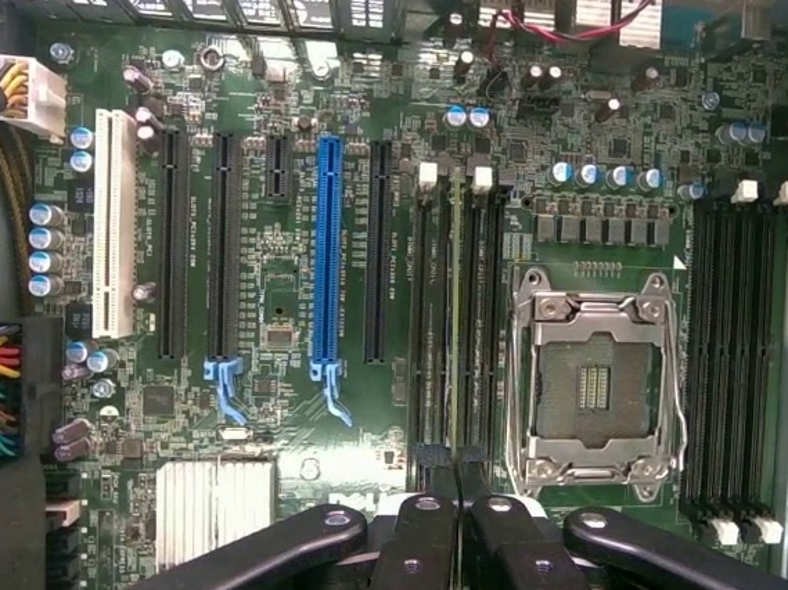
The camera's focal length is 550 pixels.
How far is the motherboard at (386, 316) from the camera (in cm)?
23.7
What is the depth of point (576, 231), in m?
0.23
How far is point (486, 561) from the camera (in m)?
0.10
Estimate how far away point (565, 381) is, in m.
0.24
